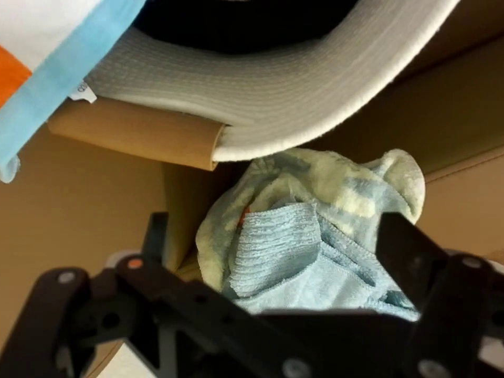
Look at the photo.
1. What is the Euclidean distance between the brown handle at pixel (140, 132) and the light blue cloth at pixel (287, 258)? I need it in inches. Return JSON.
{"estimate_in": 7.3}
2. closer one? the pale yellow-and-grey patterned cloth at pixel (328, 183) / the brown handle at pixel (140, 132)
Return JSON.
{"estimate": "brown handle"}
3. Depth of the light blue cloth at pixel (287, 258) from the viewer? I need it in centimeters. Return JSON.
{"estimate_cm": 35.1}
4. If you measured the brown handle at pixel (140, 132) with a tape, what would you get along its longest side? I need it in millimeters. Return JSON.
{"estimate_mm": 111}
